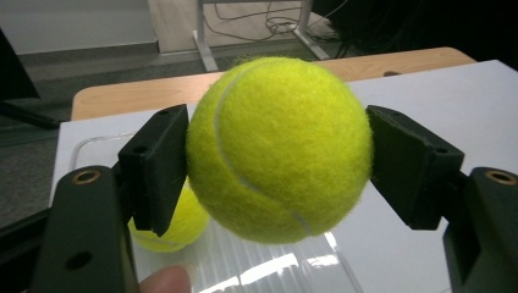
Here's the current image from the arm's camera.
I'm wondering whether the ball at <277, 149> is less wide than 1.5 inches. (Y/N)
N

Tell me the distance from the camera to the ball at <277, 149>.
approx. 3.3 inches

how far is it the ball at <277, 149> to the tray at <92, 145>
approx. 7.4 inches

